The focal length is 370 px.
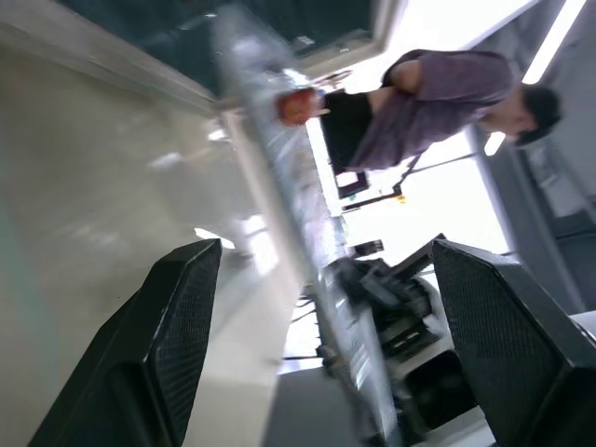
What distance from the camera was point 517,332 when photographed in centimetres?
6.5

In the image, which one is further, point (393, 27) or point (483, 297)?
point (393, 27)

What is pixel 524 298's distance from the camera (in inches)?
2.61

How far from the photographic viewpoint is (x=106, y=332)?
0.208ft

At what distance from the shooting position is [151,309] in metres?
0.065

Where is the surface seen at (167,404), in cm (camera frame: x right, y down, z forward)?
(-2.3, 3.1, 6.3)

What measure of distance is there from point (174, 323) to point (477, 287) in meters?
0.062

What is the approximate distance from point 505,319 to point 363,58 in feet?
0.974

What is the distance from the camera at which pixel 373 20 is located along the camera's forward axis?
0.987 feet

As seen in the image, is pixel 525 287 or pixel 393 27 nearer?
pixel 525 287

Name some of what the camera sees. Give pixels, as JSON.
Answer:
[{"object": "person", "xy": [439, 102]}]

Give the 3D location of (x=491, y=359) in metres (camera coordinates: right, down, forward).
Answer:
(0.039, 0.027, 0.073)

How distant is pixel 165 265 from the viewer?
0.077 metres

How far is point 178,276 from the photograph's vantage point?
73 mm

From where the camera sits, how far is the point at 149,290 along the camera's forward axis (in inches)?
2.75

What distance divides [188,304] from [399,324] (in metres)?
0.155
